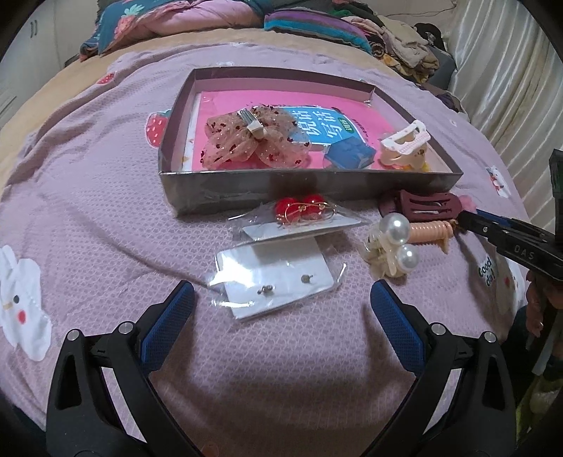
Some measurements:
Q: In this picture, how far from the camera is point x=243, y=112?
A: 6.8in
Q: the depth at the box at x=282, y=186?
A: 5.5in
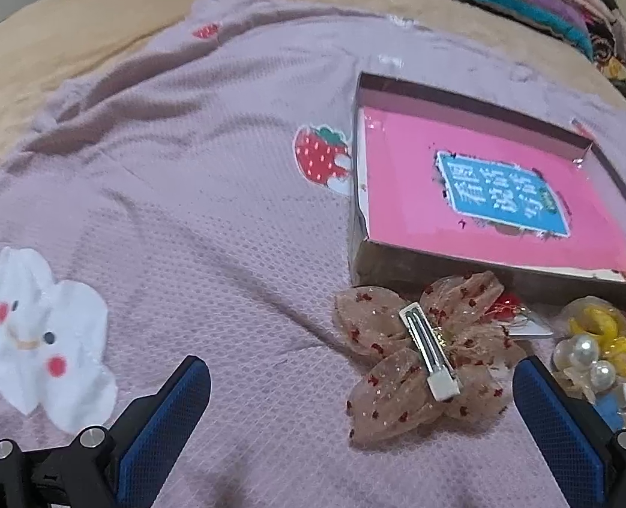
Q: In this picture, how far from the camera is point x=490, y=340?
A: 6.1in
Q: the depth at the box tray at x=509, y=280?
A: 8.0in
